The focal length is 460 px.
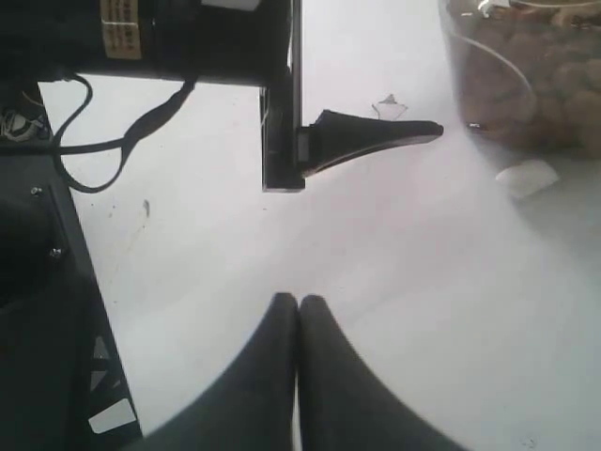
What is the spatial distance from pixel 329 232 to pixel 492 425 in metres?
0.152

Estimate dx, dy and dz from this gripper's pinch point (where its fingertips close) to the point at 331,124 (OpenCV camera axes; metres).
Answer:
(0.016, -0.071, 0.101)

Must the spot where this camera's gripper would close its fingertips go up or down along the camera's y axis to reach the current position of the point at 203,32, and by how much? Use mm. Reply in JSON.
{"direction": "up", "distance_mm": 102}

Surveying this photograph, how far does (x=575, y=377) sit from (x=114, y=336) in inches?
12.75

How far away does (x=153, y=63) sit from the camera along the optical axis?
0.623 feet

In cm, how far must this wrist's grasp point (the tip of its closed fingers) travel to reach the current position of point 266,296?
21.9

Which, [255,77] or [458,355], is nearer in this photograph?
[255,77]

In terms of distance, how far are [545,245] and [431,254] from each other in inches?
2.54

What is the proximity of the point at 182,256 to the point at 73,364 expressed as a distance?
0.482 feet

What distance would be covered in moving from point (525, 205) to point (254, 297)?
191mm

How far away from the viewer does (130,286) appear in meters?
0.386

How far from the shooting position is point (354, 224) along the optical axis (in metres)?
0.326

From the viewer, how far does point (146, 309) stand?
37.3cm

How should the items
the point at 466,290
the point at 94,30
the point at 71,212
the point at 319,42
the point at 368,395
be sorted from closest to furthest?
the point at 368,395 < the point at 94,30 < the point at 466,290 < the point at 319,42 < the point at 71,212

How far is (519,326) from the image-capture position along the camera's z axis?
267mm

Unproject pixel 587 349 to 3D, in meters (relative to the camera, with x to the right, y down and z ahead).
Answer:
(0.155, 0.077, 0.252)

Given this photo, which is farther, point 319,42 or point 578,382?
point 319,42

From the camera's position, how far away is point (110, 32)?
0.179 m

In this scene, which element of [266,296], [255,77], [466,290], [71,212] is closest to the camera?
[255,77]

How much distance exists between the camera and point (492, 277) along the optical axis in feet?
0.921

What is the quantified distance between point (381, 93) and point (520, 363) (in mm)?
203

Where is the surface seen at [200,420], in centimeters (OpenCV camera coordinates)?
(-1.4, 3.0, 6.5)

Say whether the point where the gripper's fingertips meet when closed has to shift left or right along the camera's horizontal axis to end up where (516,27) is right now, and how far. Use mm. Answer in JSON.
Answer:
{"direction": "right", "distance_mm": 99}

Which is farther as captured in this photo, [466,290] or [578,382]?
[466,290]

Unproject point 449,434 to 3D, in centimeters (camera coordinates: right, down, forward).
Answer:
(8.5, 12.9, 26.4)

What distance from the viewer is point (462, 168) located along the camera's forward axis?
30.8 cm

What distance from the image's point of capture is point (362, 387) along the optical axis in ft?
0.252
